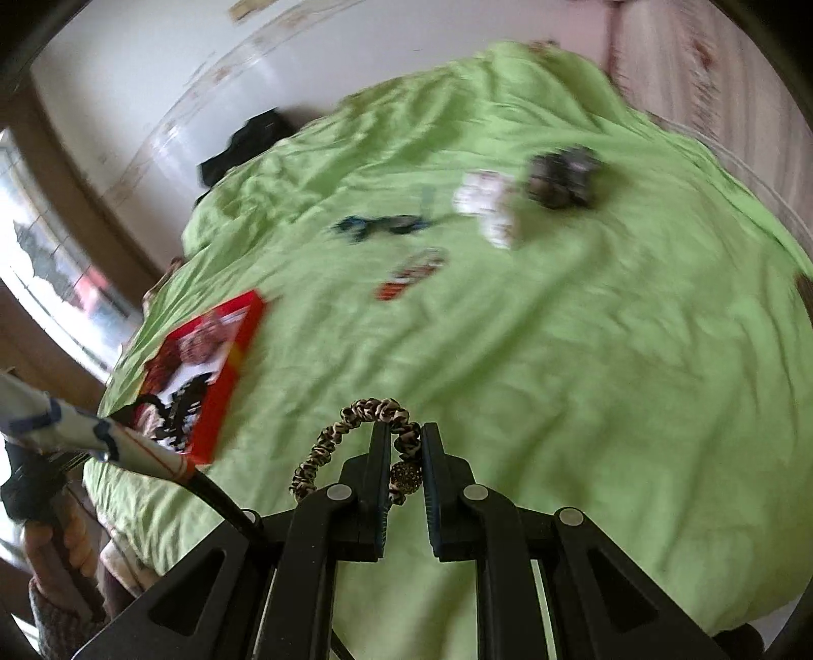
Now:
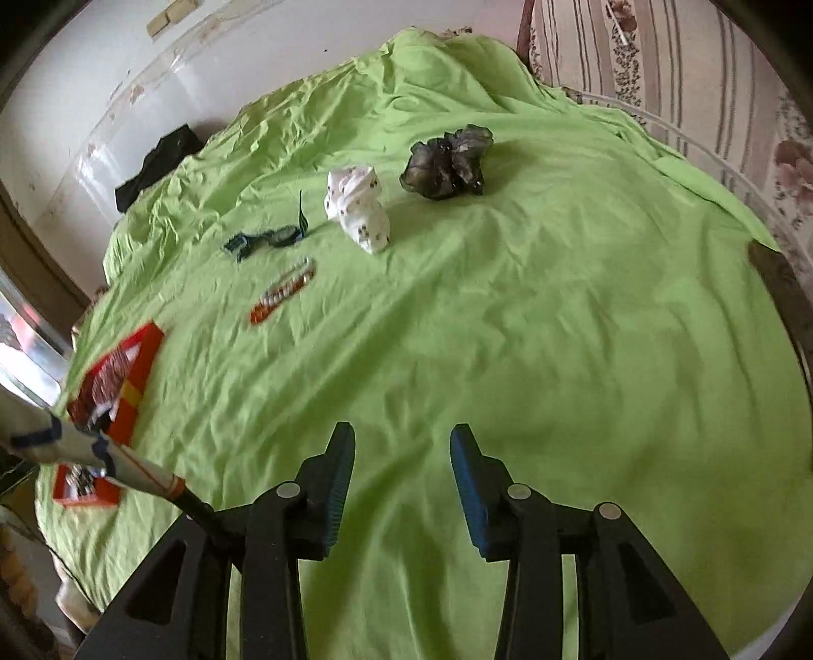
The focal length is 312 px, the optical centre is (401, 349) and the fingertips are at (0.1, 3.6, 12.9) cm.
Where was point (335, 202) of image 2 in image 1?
[474, 200]
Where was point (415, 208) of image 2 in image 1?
[535, 214]
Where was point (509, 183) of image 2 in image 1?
[611, 201]
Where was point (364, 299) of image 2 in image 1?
[499, 288]
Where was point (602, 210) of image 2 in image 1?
[688, 235]
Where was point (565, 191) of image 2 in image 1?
[658, 214]
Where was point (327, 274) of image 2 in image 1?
[460, 262]
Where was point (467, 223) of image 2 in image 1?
[582, 232]
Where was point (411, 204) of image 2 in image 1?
[531, 210]
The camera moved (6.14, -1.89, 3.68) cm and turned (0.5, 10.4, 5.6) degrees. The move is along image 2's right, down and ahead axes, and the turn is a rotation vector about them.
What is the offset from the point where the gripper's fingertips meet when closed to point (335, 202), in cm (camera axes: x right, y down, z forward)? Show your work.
Match in image 1: (474, 200)
Lens distortion: too large to triangulate
Depth by eye: about 23.2 cm
Right of the camera: about -5.4 cm
Down from the camera: about -12.1 cm
Offset = (right, down, depth) - fingertips = (-5.4, -12.1, 23.2) - (0.1, 3.6, 12.9) = (-5.5, -15.7, 10.3) cm
Is that point where the fingertips would close? no
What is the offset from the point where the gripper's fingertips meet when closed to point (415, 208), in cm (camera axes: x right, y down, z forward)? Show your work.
Match in image 1: (535, 214)
Lens distortion: too large to triangulate
Depth by eye: about 28.6 cm
Right of the camera: about 1.4 cm
Down from the camera: about -13.9 cm
Offset = (right, down, depth) - fingertips = (1.4, -13.9, 28.6) - (0.1, 3.6, 12.9) = (1.3, -17.5, 15.7) cm
Is that point where the fingertips would close? no
